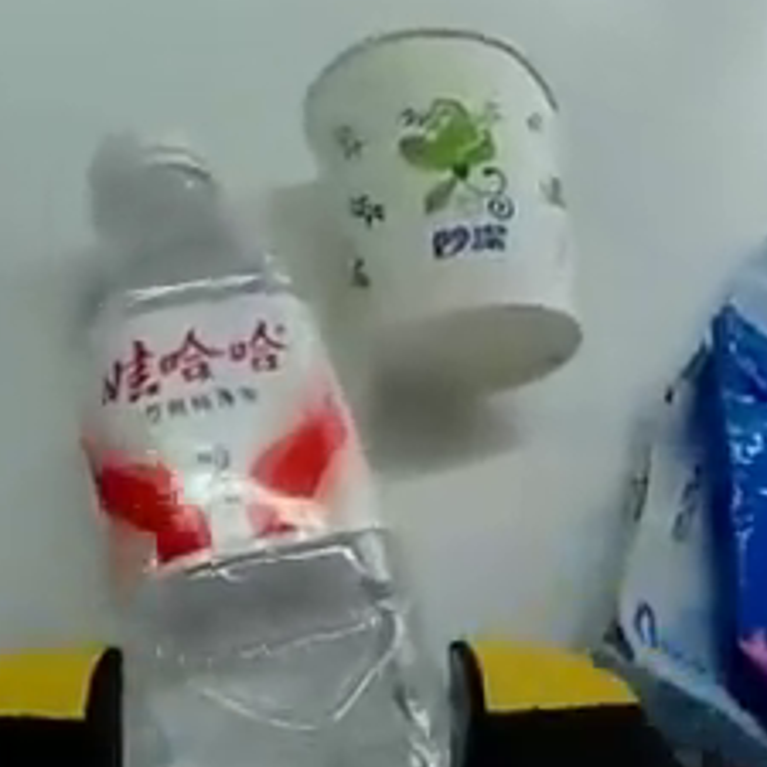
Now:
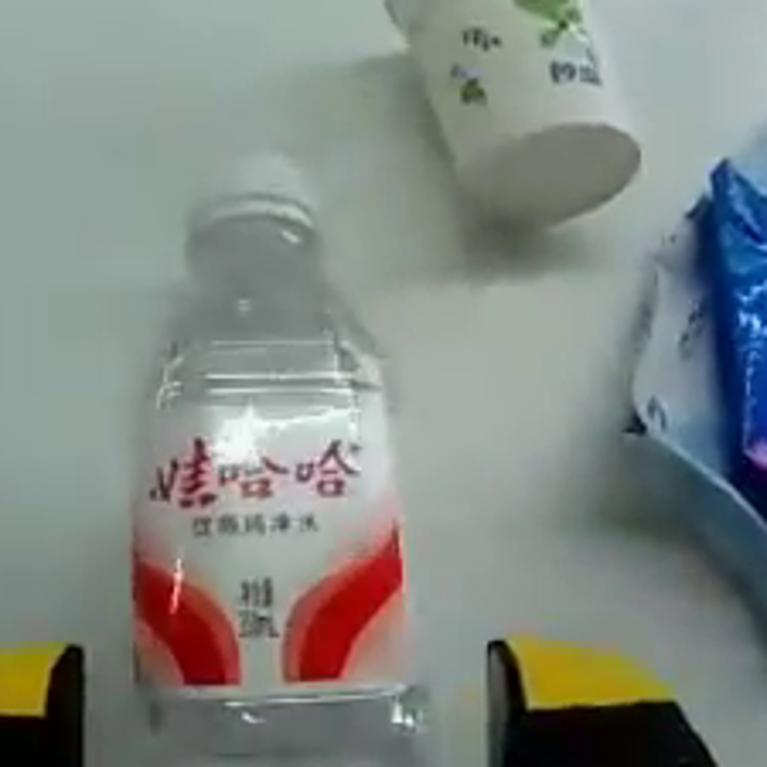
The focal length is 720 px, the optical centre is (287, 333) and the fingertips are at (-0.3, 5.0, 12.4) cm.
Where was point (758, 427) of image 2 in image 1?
[754, 614]
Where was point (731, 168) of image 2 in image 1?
[733, 315]
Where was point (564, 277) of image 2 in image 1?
[524, 456]
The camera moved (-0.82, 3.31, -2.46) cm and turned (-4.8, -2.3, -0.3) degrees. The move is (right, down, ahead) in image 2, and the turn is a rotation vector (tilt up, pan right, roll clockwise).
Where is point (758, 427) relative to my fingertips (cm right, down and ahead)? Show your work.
In image 1: (754, 614)
Lens distortion: too large to triangulate
Estimated depth: about 16.8 cm
Right of the camera: about 13.1 cm
Down from the camera: about 2.6 cm
Offset = (right, down, depth) - fingertips = (13.1, 2.6, 16.8) - (-0.3, 5.0, 12.4) = (13.4, -2.4, 4.4) cm
Would closing now pinch that exact spot? no
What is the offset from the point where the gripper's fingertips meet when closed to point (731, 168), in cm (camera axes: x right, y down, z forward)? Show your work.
In image 1: (733, 315)
Lens distortion: too large to triangulate
Estimated depth: about 19.9 cm
Right of the camera: about 14.5 cm
Down from the camera: about -5.4 cm
Offset = (right, down, depth) - fingertips = (14.5, -5.4, 19.9) - (-0.3, 5.0, 12.4) = (14.8, -10.4, 7.5) cm
Would closing now pinch that exact spot? no
